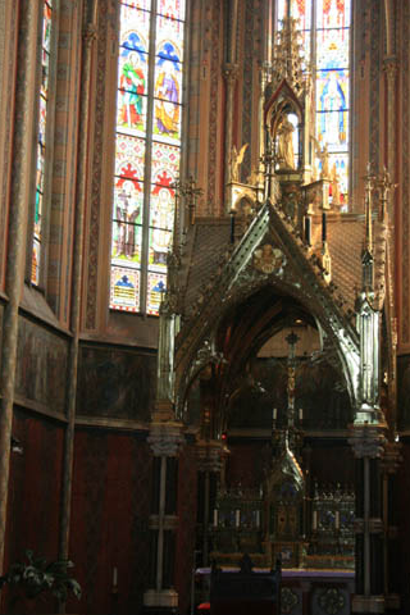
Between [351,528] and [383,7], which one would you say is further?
[383,7]

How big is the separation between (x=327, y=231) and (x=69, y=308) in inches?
193

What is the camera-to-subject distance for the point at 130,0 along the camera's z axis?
24315 mm

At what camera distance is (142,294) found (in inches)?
917

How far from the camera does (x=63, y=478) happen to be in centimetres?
2131

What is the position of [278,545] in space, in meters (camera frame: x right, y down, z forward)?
(1.18, 3.82, 19.70)

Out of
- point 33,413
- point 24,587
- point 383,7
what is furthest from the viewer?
point 383,7

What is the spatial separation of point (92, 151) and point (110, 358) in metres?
3.90

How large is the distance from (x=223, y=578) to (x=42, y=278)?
1080cm

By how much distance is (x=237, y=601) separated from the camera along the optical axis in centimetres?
1153

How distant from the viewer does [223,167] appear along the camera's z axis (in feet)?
79.3

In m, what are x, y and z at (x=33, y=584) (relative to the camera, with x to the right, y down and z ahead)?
(-2.35, 3.82, 16.96)

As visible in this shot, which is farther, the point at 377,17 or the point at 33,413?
the point at 377,17

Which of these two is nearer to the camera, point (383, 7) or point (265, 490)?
point (265, 490)

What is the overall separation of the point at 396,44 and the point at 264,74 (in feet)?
9.21

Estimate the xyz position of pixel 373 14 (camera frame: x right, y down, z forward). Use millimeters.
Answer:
(3375, -5866, 24396)

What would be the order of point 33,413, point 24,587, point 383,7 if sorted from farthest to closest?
point 383,7 > point 33,413 > point 24,587

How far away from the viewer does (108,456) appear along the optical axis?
22030mm

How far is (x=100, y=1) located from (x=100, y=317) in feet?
20.2

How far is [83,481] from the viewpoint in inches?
857

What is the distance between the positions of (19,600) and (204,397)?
4.64m

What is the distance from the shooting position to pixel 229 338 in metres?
20.9

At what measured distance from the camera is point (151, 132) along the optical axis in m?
23.9
